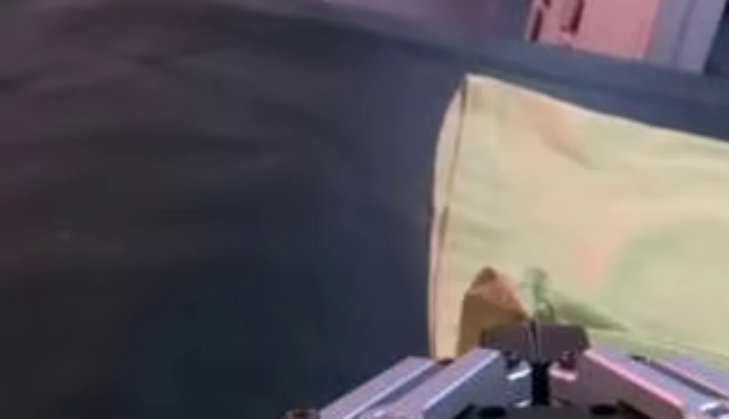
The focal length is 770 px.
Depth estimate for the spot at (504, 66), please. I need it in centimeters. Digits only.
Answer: 50.6
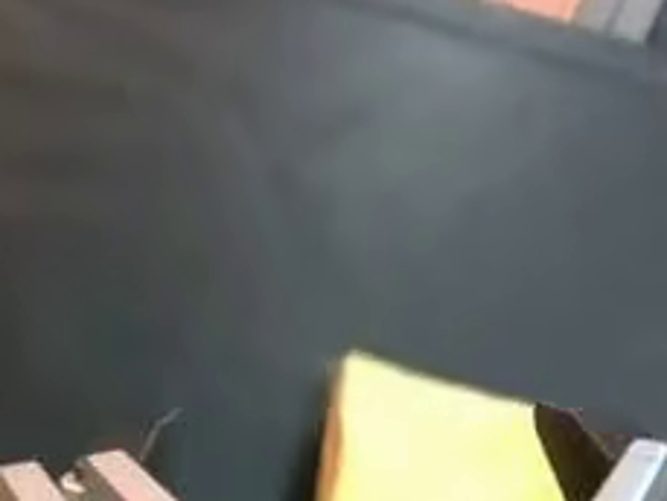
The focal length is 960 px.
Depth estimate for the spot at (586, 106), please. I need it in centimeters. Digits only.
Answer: 50.9
